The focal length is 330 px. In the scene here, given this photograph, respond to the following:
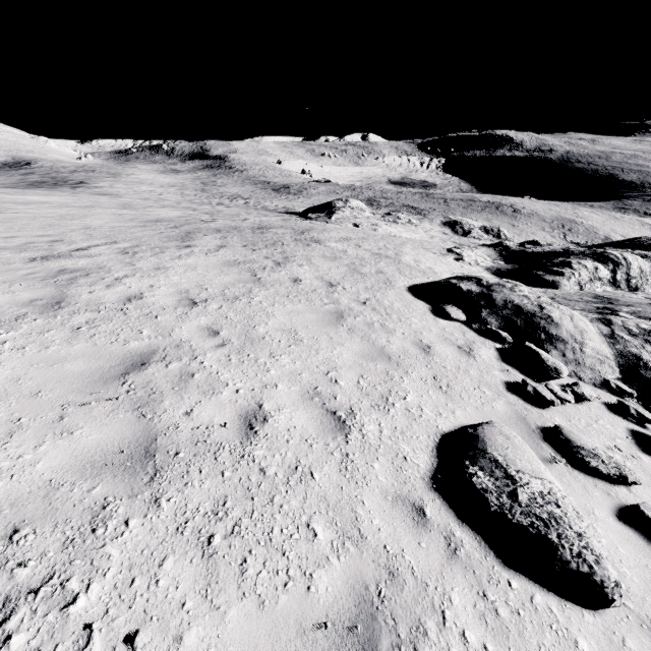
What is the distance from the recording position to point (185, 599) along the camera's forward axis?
2.31 m

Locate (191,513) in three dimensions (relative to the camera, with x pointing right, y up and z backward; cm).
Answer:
(-117, -164, -285)

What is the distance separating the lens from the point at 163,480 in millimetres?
3051

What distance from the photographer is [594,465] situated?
4574mm

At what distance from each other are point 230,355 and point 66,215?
535 inches

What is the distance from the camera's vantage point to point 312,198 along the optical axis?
5878cm

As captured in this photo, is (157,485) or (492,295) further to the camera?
(492,295)

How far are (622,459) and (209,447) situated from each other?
6196 millimetres

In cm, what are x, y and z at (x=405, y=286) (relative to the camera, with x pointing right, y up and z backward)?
(272, 133, -1107)

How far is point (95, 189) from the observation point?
39.3m

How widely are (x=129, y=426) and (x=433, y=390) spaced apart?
173 inches

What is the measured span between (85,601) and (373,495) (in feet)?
8.03

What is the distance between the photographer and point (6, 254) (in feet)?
24.8

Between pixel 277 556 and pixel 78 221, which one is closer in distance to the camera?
pixel 277 556

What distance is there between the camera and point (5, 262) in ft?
23.1

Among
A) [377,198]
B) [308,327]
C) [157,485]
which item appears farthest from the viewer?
[377,198]

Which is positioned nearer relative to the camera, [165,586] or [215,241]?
[165,586]

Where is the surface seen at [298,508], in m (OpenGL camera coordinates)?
(-0.26, -1.74, -3.10)

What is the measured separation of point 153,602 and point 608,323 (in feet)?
39.1

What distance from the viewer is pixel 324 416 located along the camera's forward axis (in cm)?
429

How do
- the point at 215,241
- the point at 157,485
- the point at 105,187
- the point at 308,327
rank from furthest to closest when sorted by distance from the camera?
the point at 105,187 → the point at 215,241 → the point at 308,327 → the point at 157,485

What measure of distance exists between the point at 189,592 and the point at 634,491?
18.7ft

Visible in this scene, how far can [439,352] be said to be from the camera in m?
6.81
